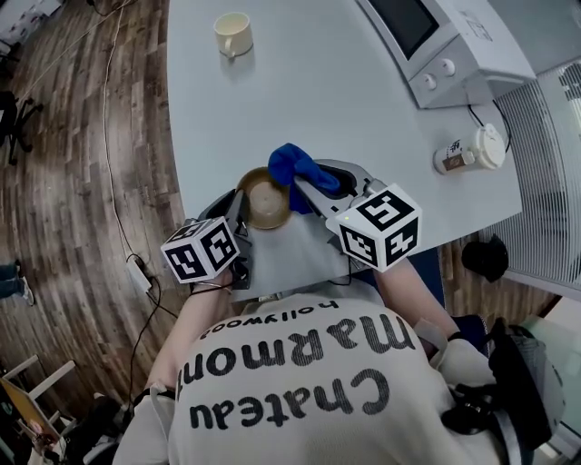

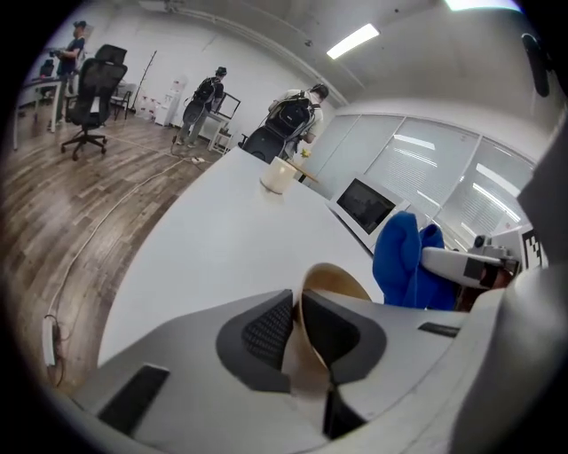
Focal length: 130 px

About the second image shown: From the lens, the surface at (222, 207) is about 20.8 centimeters away.
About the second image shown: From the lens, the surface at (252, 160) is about 57.3 centimeters away.
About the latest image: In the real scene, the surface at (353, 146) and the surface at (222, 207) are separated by 257.1 centimeters, point to point.
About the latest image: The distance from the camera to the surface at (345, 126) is 240.9 centimeters.
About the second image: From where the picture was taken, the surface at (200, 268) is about 11.7 centimeters away.
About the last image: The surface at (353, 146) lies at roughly 204.1 centimeters from the camera.
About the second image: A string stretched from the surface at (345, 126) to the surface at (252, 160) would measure 292.8 centimeters.
